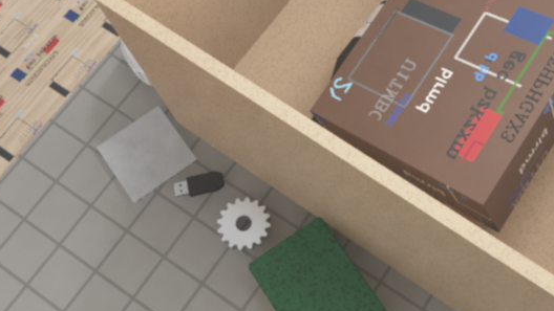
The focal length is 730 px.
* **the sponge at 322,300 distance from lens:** 0.59 m
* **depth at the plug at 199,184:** 0.67 m
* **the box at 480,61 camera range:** 0.52 m
